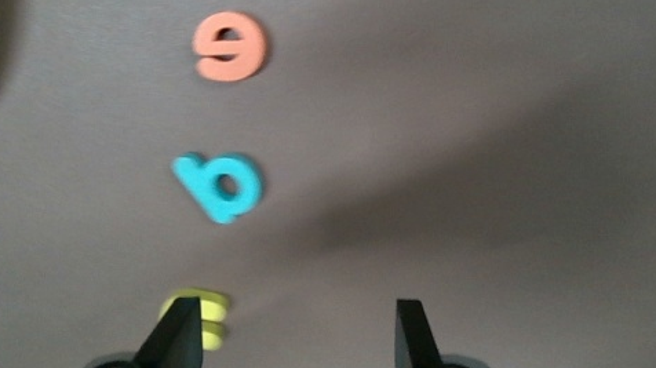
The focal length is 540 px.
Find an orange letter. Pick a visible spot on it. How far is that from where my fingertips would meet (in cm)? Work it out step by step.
Where the fingertips would meet: pixel (301, 325), depth ≈ 16.4 cm
Orange letter: pixel (230, 47), depth ≈ 19.7 cm
Ahead = object depth - fingertip depth = 19.7 - 16.4 = 3.3 cm
Right of the fingertips ≈ -2.8 cm
Down from the fingertips ≈ -9.1 cm
Total distance = √(ahead² + right² + down²) = √(3.3² + (-2.8)² + (-9.1)²) = 10.1 cm
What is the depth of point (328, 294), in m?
0.228
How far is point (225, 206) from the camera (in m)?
0.211
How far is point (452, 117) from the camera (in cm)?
21.0
